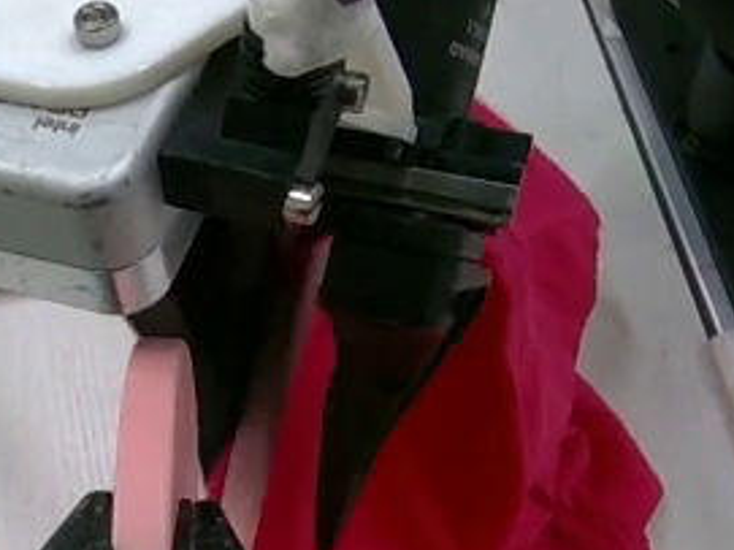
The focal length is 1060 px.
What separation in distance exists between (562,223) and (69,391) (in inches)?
9.05

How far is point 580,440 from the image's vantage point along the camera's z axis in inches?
17.76

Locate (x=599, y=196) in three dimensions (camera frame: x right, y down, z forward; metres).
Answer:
(0.107, -0.035, 0.531)

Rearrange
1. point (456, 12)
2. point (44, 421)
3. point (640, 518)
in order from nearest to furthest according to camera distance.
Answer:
1. point (456, 12)
2. point (640, 518)
3. point (44, 421)

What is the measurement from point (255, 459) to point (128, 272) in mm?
115

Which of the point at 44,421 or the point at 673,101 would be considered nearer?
the point at 44,421

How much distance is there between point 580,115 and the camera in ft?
1.819

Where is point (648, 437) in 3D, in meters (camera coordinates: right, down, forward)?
(0.118, 0.070, 0.469)

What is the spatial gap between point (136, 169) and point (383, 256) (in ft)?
0.224

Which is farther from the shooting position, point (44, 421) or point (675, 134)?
point (675, 134)

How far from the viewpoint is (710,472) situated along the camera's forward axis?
0.461 m

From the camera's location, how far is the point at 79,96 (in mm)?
116

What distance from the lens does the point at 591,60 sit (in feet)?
1.871

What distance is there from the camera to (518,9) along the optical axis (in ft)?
1.931

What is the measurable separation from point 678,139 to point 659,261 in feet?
0.204

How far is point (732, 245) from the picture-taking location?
508mm

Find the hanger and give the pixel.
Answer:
(155, 415)

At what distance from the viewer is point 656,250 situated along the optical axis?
51.6 cm
